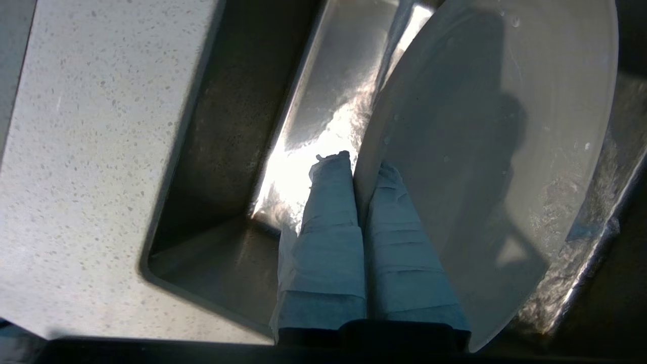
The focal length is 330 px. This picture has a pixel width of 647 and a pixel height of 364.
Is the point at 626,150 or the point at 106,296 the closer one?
the point at 106,296

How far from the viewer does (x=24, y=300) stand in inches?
12.07

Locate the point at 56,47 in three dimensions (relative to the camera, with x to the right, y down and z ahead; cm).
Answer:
(-23.1, -11.6, 27.9)

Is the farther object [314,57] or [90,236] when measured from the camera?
[314,57]

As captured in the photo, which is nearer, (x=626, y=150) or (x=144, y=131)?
(x=144, y=131)

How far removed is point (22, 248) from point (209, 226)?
6.80 inches

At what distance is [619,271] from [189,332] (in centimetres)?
50.6

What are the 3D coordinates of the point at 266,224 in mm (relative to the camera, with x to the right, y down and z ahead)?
(-89, 64, 499)

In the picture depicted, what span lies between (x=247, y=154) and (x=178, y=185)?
135 mm

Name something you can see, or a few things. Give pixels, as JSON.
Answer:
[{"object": "plate", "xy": [495, 152]}]

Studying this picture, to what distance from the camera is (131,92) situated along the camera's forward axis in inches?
10.81

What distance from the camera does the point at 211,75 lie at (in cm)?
28.3

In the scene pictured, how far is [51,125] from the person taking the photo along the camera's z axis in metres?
0.287

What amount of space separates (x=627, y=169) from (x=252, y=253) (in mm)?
507

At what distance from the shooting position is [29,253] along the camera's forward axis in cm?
30.2

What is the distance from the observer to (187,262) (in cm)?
34.3

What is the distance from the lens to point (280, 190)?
0.492 meters

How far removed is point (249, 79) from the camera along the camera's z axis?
35.5cm
